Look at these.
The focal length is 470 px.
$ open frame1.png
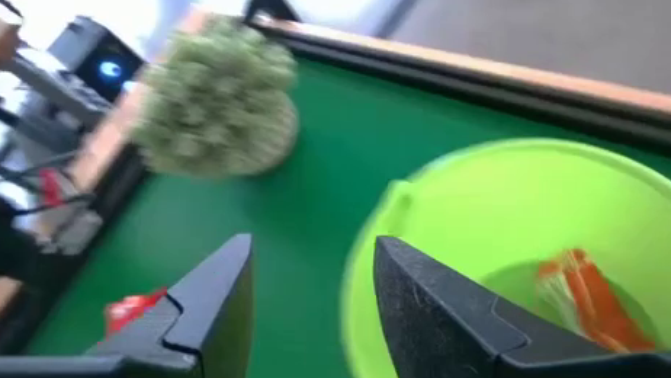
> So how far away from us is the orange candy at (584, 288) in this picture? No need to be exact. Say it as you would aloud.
twenty-seven centimetres
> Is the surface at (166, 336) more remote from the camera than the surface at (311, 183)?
no
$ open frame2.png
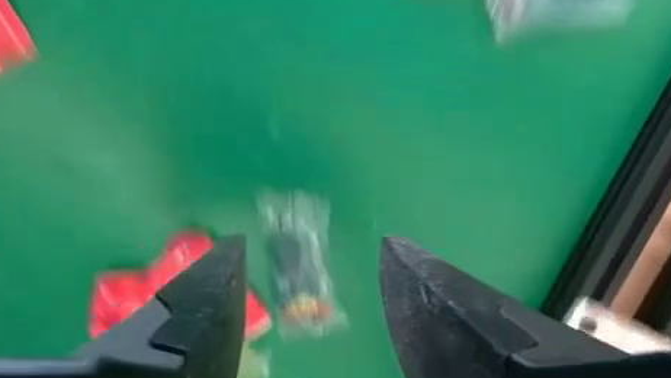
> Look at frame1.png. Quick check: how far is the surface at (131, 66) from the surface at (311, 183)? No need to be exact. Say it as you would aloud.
one hundred seventy-four centimetres
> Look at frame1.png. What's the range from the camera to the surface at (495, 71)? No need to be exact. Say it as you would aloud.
thirty-eight centimetres
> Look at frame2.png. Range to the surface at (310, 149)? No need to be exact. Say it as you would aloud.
twenty-four centimetres
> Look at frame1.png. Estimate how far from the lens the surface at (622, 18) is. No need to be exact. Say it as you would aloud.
one hundred thirty-three centimetres
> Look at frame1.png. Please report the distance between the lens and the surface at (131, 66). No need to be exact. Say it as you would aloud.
one hundred eighty-seven centimetres
